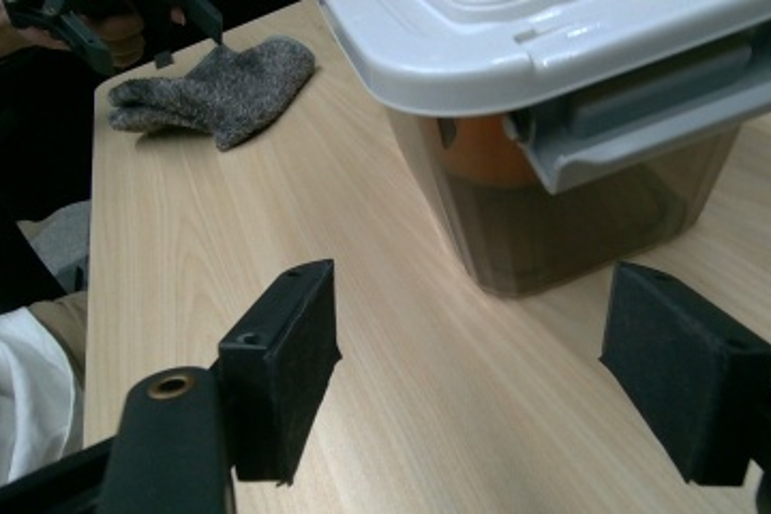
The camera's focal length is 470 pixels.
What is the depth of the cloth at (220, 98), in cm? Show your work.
True size: about 17.1 cm
Endpoints: (135, 132), (313, 62)
Apparent size = sqrt((313 - 135)^2 + (132 - 62)^2) = 191 px
Depth = focal length * true size / apparent size = 470 * 17.1 / 191 = 42.1 cm
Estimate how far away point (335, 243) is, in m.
0.286
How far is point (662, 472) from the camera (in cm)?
16.8
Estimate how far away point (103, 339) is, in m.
0.272
